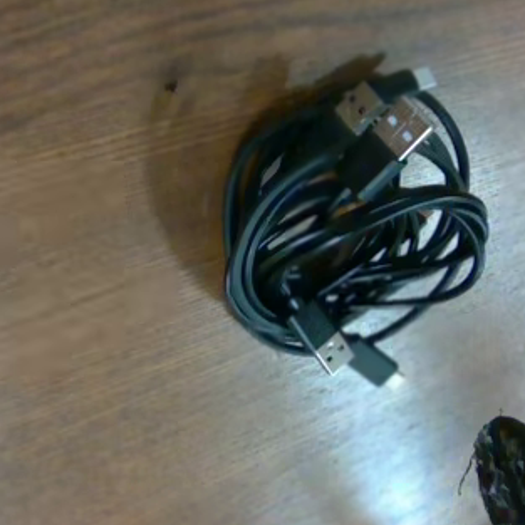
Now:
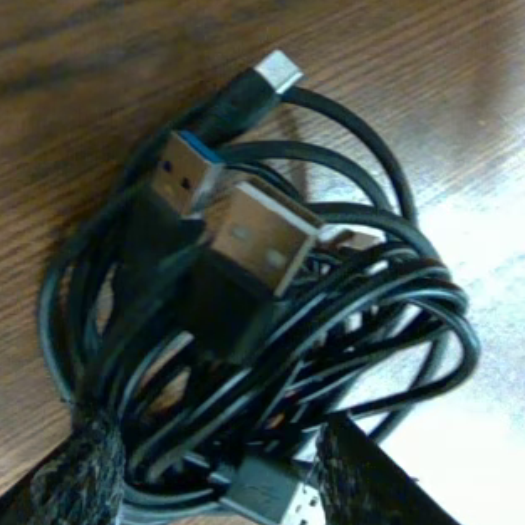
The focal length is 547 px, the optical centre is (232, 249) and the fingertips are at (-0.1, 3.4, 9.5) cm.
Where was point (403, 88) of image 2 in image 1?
[510, 78]
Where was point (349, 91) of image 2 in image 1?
[475, 71]
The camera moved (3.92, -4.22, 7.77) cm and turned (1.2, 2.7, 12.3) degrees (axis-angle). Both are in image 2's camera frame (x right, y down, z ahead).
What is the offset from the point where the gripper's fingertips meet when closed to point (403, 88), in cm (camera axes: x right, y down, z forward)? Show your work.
Same point in image 1: (510, 78)
Lens distortion: small
Corrected for the turn = (510, 78) rotated by (-1.2, -2.7, -12.3) degrees = (437, 43)
Disparity in y = 43 - 88 = -45 px
Pixels from centre = 43 - 249 = -206 px
Depth = (focal length · move down - pixels from centre · move ahead) / disparity = (547 · (-4.22) - (-206) · 7.77) / (-45) = (-2308.34 - (-1600.62)) / (-45) = -707.72 / (-45) = 15.7 cm
Right of the camera = (x - centre x) · depth / focal length = (403 - 232) · 15.7 / 547 = 4.9 cm
Down from the camera = (y - centre y) · depth / focal length = (88 - 249) · 15.7 / 547 = -4.6 cm
From the fingertips = (right, down, depth) - fingertips = (4.9, -4.6, 15.7) - (-0.1, 3.4, 9.5) = (5.0, -8.0, 6.2) cm
Is that point where the fingertips would close? no
